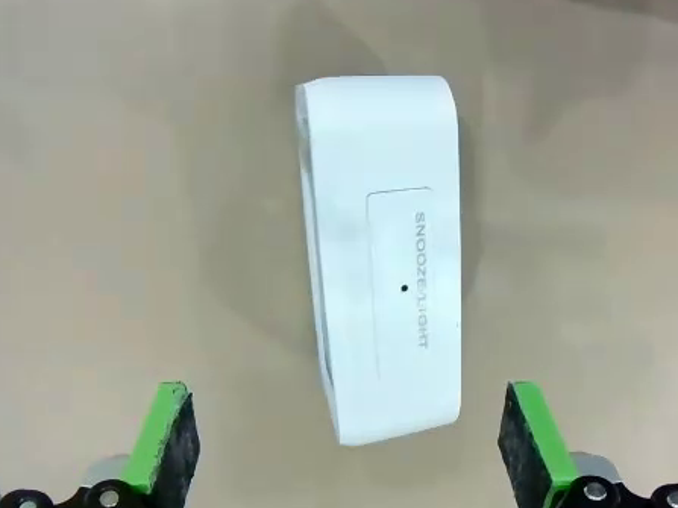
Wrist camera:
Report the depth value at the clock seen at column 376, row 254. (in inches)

It's 6.7 in away.

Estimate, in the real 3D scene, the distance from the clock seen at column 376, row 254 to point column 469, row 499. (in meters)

Roughly 0.204 m.

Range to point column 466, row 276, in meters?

It's 0.254 m away.

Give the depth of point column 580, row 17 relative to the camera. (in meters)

0.223 m.

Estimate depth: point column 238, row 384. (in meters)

Somewhere near 0.259 m.

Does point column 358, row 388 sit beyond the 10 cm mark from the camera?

Yes.

